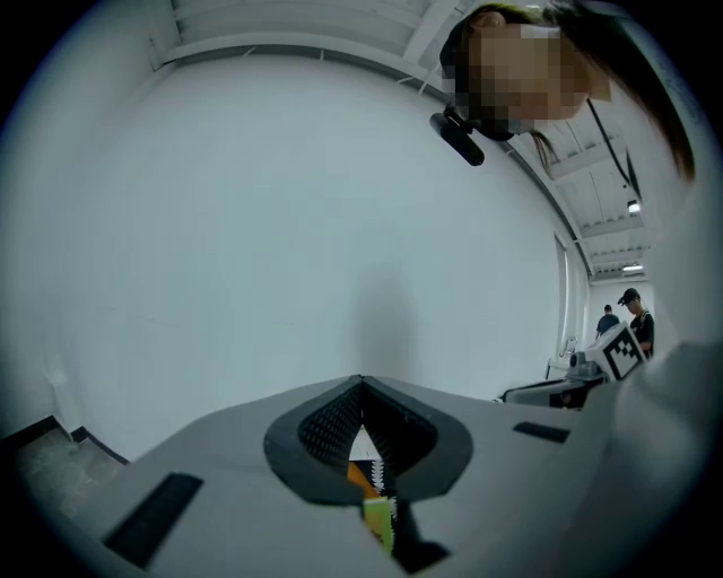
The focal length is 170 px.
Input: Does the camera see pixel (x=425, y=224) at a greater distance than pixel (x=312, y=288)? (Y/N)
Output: Y
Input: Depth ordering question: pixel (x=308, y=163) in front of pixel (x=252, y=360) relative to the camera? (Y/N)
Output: N
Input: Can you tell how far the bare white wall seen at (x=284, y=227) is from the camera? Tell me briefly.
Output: Depth: 0.504 m.
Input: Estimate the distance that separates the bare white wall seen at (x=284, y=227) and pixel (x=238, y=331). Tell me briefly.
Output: Looks like 0.355 m.
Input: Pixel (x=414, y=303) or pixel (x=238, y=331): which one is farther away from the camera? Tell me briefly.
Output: That would be pixel (x=414, y=303).
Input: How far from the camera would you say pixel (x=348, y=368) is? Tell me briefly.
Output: 0.532 m, roughly.
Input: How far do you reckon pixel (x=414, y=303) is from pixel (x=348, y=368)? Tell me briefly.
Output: Approximately 0.327 m.
